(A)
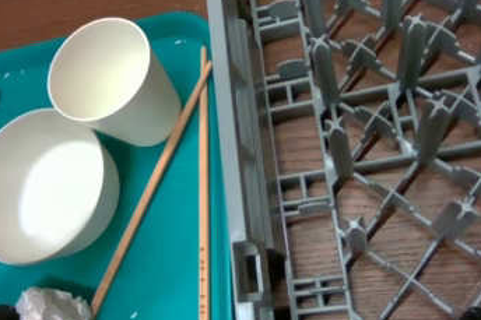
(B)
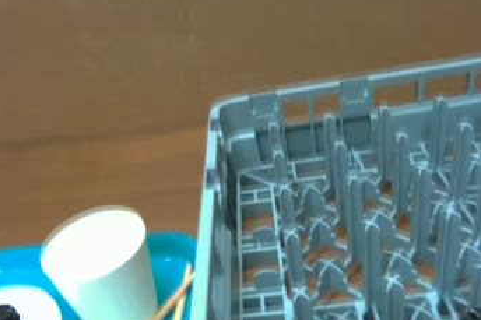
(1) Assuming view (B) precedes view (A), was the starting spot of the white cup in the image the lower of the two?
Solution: yes
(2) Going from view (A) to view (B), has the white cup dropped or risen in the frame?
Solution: dropped
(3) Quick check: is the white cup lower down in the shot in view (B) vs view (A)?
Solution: yes
